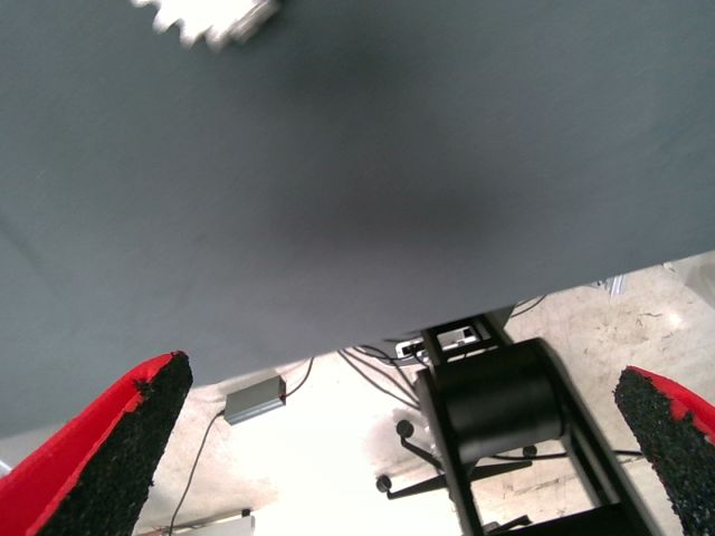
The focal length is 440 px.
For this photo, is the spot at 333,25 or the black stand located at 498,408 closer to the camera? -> The spot at 333,25.
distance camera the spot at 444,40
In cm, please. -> 15.6 cm.
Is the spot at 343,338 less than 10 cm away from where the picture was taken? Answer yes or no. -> No.
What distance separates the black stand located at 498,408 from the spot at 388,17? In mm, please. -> 454 mm.
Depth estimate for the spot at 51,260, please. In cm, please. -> 18.4 cm.
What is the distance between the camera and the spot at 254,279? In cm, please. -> 20.2 cm.
